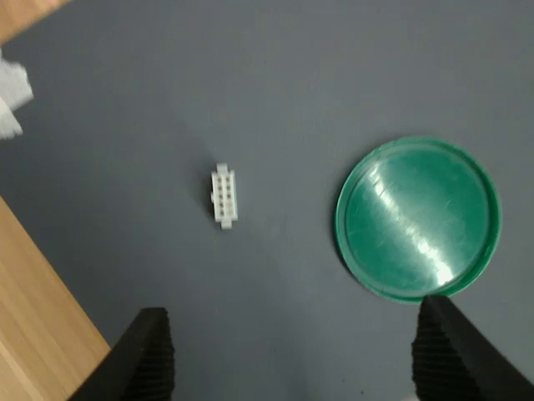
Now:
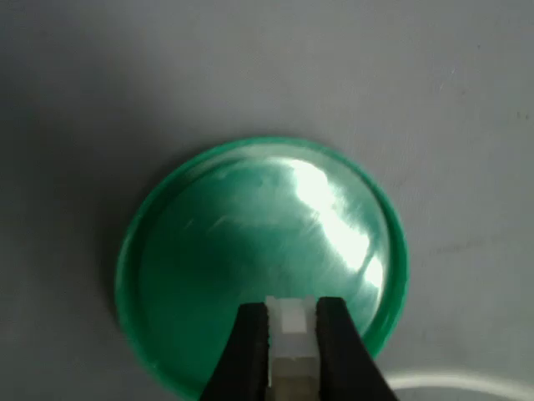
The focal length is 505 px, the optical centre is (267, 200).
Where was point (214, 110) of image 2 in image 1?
[395, 130]
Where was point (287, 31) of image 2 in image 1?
[434, 92]
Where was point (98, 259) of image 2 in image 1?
[327, 209]
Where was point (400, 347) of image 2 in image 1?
[499, 279]
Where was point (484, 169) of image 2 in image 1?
out of view
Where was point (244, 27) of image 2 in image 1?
[413, 89]
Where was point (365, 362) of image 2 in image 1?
on the gripper
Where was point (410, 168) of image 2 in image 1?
[501, 167]
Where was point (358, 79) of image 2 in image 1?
[471, 118]
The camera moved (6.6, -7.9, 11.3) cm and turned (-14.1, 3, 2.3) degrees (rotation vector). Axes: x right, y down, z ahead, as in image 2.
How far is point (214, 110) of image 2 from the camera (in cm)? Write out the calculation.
In image 1: (395, 130)
Lens distortion: small
With the camera's turn undone = (395, 130) rotated by (14.1, -3, -2.3) degrees = (369, -7)
Shift in x = 369 - 214 = 155 px
Pixels from centre = 369 - 267 = 102 px
Depth = (focal length * move right - pixels from centre * move ahead) / shift = (505 * 6.6 - 102 * 11.3) / 155 = (3333 - 1152.6) / 155 = 2180.4 / 155 = 14.1 cm
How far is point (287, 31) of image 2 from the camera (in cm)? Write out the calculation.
In image 1: (434, 92)
Lens distortion: small
With the camera's turn undone = (434, 92) rotated by (14.1, -3, -2.3) degrees = (411, -52)
Shift in x = 411 - 287 = 124 px
Pixels from centre = 411 - 267 = 144 px
Depth = (focal length * move right - pixels from centre * move ahead) / shift = (505 * 6.6 - 144 * 11.3) / 124 = (3333 - 1627.2) / 124 = 1705.8 / 124 = 13.8 cm
